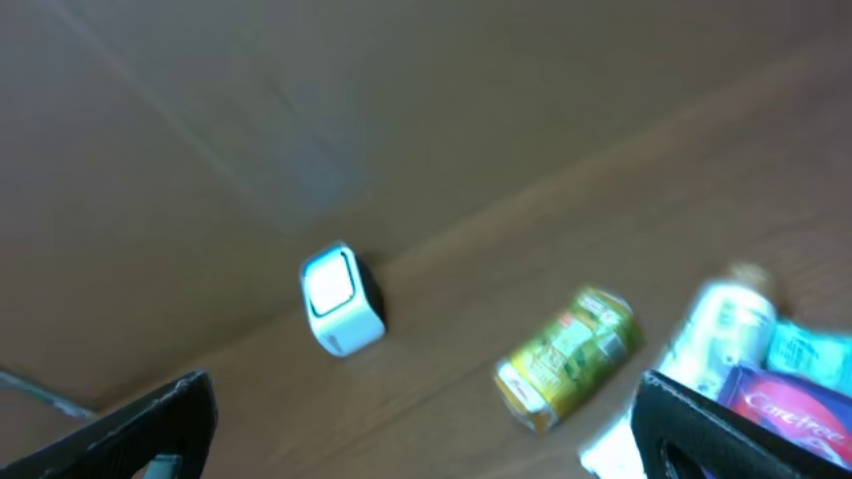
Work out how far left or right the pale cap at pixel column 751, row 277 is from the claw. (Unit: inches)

right by 10.1 in

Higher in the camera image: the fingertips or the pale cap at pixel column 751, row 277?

the pale cap at pixel column 751, row 277

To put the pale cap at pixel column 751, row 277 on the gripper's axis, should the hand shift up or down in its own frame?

down

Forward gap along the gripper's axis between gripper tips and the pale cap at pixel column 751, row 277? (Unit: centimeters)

around 22.3 cm

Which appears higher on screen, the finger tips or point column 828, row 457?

the finger tips

